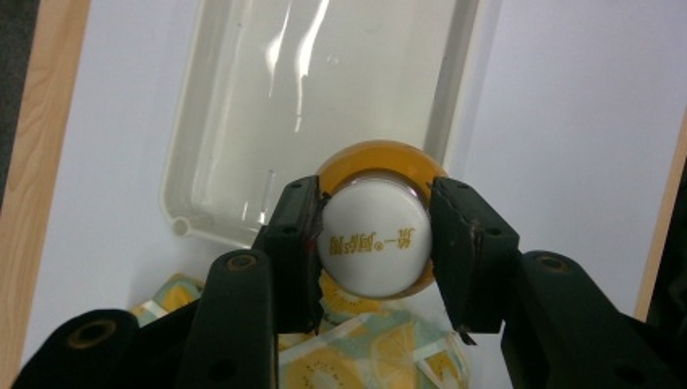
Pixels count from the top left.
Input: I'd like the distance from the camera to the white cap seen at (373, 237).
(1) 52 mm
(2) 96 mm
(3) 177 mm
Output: (2) 96 mm
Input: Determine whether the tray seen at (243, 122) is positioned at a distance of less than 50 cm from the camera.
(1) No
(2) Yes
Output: (2) Yes
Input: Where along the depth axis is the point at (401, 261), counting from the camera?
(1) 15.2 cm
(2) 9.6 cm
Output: (2) 9.6 cm
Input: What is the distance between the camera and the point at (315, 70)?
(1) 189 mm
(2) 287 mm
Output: (2) 287 mm
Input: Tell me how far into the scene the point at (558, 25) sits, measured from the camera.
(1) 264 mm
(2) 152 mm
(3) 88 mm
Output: (1) 264 mm
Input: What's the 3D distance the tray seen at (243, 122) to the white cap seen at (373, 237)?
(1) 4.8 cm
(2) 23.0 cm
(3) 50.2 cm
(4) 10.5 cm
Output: (2) 23.0 cm
